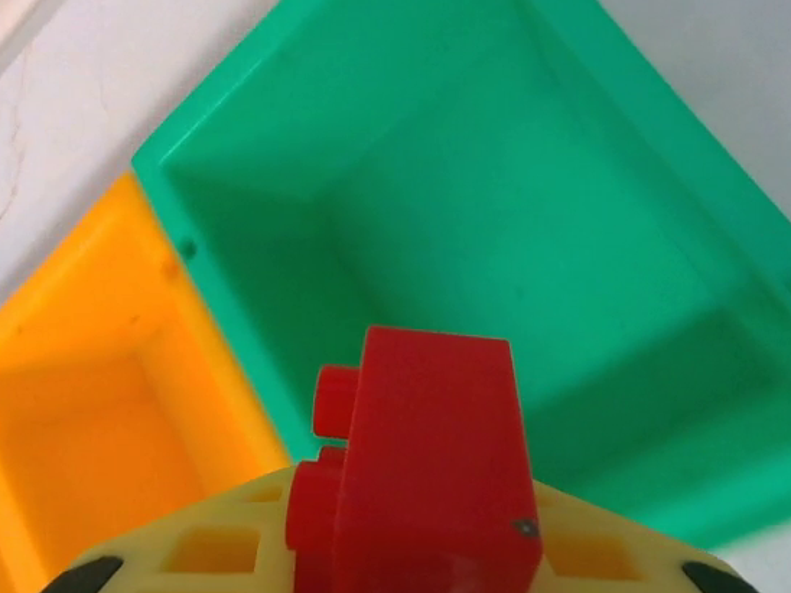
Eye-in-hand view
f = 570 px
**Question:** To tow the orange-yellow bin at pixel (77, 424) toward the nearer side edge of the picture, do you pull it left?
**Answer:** yes

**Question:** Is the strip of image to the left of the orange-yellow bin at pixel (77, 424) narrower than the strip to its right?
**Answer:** yes

